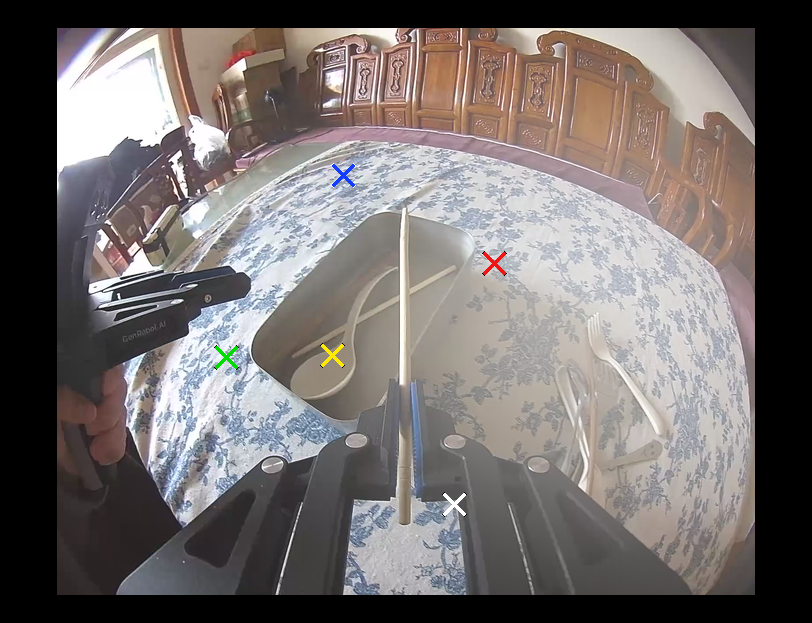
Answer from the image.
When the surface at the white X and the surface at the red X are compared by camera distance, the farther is the surface at the red X.
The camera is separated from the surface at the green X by 24.7 centimetres.
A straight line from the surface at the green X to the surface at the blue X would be 42.3 centimetres long.
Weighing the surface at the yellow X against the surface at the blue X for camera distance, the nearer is the surface at the yellow X.
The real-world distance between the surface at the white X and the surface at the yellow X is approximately 15.8 centimetres.
